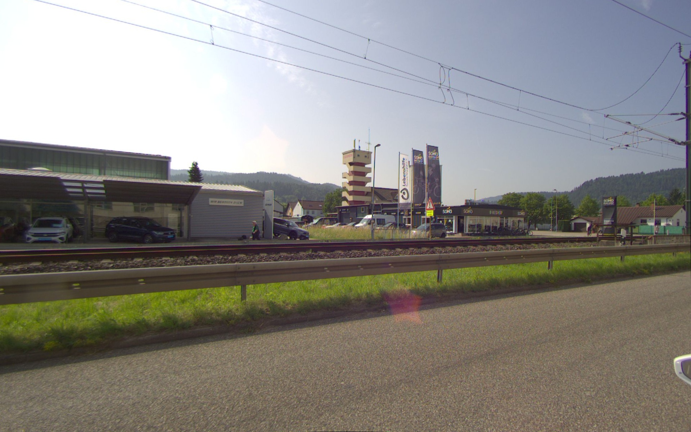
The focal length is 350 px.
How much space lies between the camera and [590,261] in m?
10.6

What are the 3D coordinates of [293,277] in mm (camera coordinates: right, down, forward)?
(-861, 888, 5593)

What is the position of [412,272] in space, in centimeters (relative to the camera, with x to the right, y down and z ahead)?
(146, 118, 811)

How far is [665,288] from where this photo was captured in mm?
7925

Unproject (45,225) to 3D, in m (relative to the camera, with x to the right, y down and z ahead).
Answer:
(-16.98, 0.35, 19.90)

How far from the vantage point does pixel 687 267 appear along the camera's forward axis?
11.5 m

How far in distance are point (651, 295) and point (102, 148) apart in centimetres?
4205

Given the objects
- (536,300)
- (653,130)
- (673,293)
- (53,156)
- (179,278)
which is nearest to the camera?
(179,278)

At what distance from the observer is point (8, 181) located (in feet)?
64.6

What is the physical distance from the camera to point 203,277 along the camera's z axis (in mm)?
4840

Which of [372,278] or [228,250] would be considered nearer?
[372,278]

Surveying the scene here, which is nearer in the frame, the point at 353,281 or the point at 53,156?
the point at 353,281

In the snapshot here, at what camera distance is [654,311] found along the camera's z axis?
5773 mm

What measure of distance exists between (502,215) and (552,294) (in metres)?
50.8

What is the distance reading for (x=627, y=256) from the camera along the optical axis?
39.6 feet

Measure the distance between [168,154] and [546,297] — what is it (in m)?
39.8

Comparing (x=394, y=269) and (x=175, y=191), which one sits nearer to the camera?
(x=394, y=269)

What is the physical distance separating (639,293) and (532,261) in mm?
3036

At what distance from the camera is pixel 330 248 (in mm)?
11759

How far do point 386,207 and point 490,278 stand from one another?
56.7 m

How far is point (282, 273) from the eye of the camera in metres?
5.45

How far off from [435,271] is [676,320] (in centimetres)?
418

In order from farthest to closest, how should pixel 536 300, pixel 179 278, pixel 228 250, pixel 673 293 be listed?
pixel 228 250 → pixel 673 293 → pixel 536 300 → pixel 179 278
